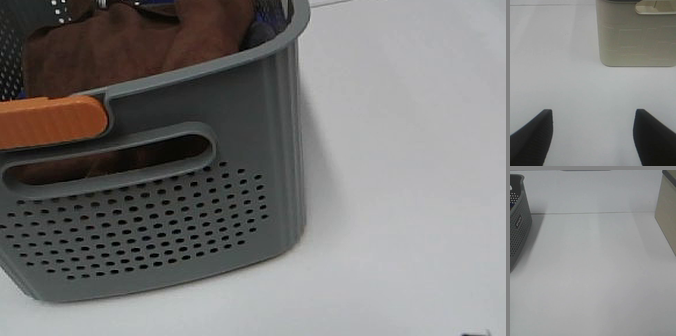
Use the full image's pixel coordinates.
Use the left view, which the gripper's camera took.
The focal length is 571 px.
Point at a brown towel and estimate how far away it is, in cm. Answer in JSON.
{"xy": [137, 44], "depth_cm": 46.0}
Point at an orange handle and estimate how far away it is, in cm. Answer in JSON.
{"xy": [16, 123], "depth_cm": 29.1}
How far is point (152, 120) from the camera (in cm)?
31.4
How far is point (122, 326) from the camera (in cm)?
43.0
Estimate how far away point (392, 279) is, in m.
0.438
